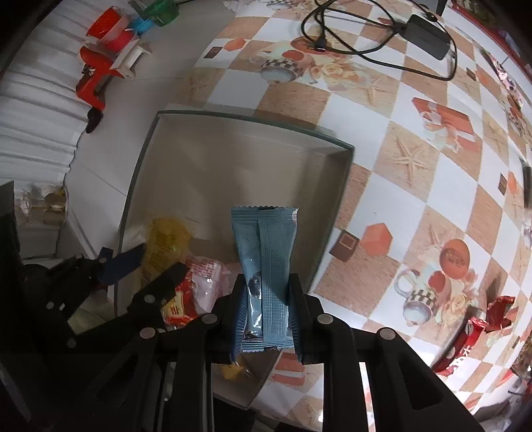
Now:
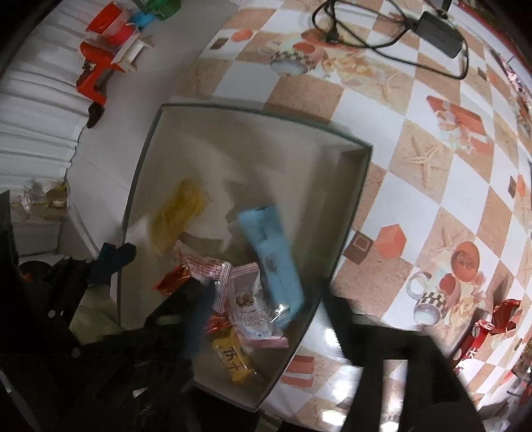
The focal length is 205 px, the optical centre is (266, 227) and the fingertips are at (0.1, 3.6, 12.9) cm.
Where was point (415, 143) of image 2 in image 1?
[400, 144]
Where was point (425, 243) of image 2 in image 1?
[412, 241]
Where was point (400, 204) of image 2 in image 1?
[385, 203]
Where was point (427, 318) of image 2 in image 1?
[417, 316]
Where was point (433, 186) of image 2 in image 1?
[418, 185]
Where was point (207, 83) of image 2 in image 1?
[201, 91]
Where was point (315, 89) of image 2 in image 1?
[303, 95]
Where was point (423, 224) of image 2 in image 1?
[409, 222]
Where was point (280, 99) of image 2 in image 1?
[269, 106]
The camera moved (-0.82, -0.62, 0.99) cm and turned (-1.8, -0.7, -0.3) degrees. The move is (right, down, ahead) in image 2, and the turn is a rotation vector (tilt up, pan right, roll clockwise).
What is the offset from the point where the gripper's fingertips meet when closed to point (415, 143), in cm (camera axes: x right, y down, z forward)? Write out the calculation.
Same point in image 1: (400, 144)
Lens distortion: too large to triangulate
Depth: about 15.2 cm
Right of the camera: about 15.0 cm
Down from the camera: about -8.4 cm
From the fingertips = (right, down, depth) - fingertips = (15.0, -8.4, 15.2) - (0.1, 3.6, 12.9) = (14.9, -12.0, 2.3) cm
If I closed now, would that point be between the fingertips? no
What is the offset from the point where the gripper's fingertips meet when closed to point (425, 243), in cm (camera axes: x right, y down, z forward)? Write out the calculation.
Same point in image 1: (412, 241)
Lens distortion: too large to triangulate
Depth: about 15.6 cm
Right of the camera: about 15.6 cm
Down from the camera: about 1.6 cm
From the fingertips = (right, down, depth) - fingertips = (15.6, 1.6, 15.6) - (0.1, 3.6, 12.9) = (15.5, -2.0, 2.7) cm
If I closed now, would that point be between the fingertips? no
